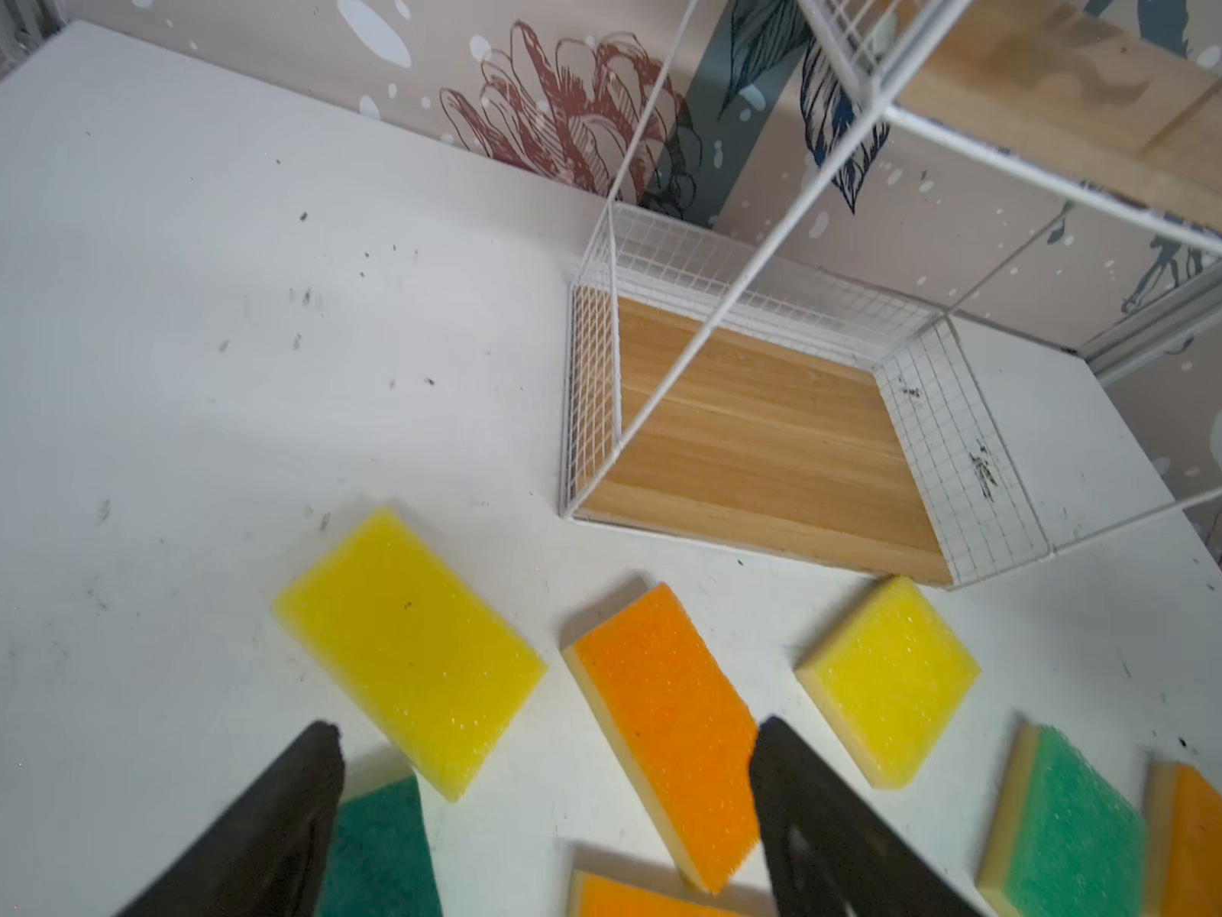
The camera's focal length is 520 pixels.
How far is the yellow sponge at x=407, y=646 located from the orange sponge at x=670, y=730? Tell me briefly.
13.7 cm
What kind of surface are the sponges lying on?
A white tabletop with dark scuff marks.
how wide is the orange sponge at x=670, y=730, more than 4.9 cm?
Yep.
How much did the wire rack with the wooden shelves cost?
The photo can't tell me what the rack cost.
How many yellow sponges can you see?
Two yellow sponges.
